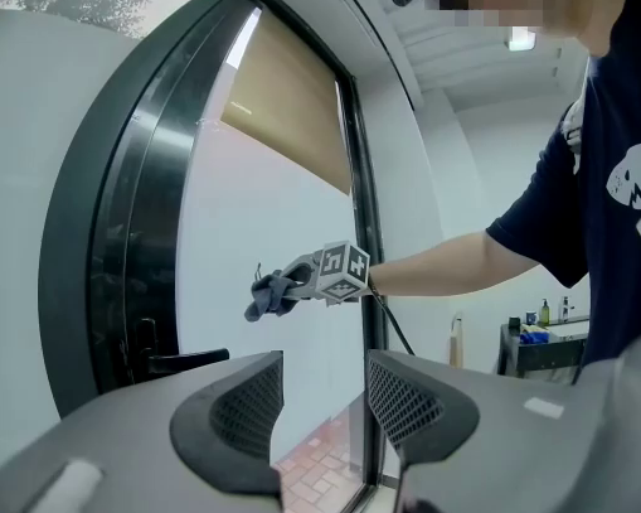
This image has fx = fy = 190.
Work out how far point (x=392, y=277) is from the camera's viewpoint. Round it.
34 centimeters
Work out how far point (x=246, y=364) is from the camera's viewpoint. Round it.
9 centimeters
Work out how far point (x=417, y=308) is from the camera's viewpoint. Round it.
75 centimeters
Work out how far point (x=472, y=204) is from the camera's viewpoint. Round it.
100 centimeters
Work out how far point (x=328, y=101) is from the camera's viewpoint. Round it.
76 centimeters
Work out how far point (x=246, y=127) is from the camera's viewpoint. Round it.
41 centimeters
